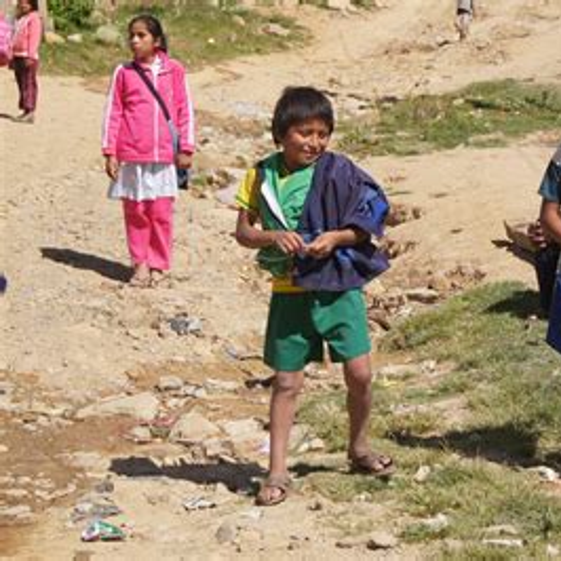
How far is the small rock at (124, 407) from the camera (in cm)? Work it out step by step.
Edge pixels: (78, 409), (160, 409)
Physical size: about 35.9 cm
Size in pixels = 160 - 78 = 82 px
Focal length: about 2760 px
Distance = focal length * physical size / size in pixels = 2760 * 35.9 / 82 = 1208.3 cm
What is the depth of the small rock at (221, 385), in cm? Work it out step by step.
Edge pixels: (203, 383), (242, 387)
Physical size: about 18.7 cm
Size in pixels = sqrt((242 - 203)^2 + (387 - 383)^2) = 39 px
Distance = focal length * physical size / size in pixels = 2760 * 18.7 / 39 = 1323.4 cm
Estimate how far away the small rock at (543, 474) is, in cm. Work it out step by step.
Edge pixels: (529, 467), (557, 480)
Physical size: about 10.9 cm
Size in pixels = sqrt((557 - 529)^2 + (480 - 467)^2) = 31 px
Distance = focal length * physical size / size in pixels = 2760 * 10.9 / 31 = 970.5 cm
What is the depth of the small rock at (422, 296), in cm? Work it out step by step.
Edge pixels: (404, 292), (440, 298)
Physical size: about 22.0 cm
Size in pixels = sqrt((440 - 404)^2 + (298 - 292)^2) = 36 px
Distance = focal length * physical size / size in pixels = 2760 * 22.0 / 36 = 1686.7 cm
